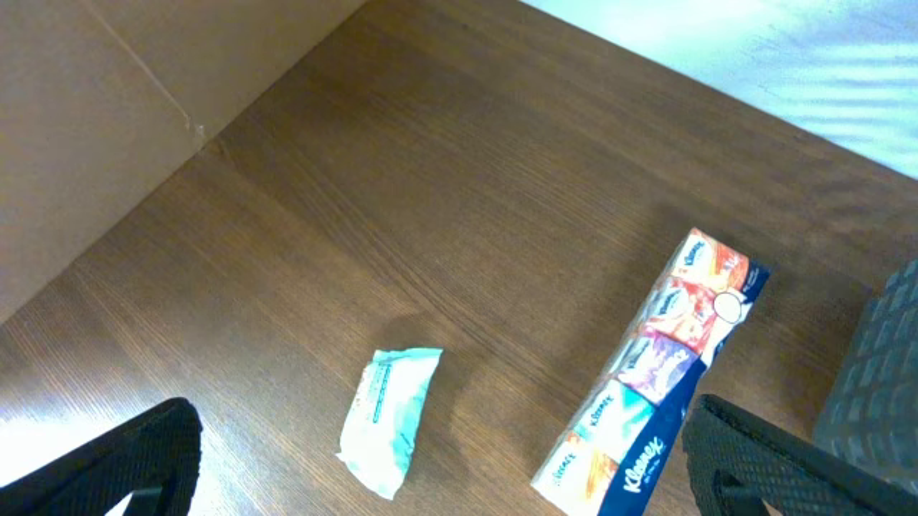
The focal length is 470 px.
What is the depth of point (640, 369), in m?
0.373
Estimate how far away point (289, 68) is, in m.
0.615
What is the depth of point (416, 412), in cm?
40.4
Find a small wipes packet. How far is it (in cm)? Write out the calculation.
Pixel: (383, 416)
Opposite edges: (365, 485), (403, 351)
Size in the image = sqrt((403 - 365)^2 + (485 - 351)^2) = 139 px
Physical size: about 11.2 cm
Depth = focal length * physical size / size in the image = 470 * 11.2 / 139 = 37.9 cm
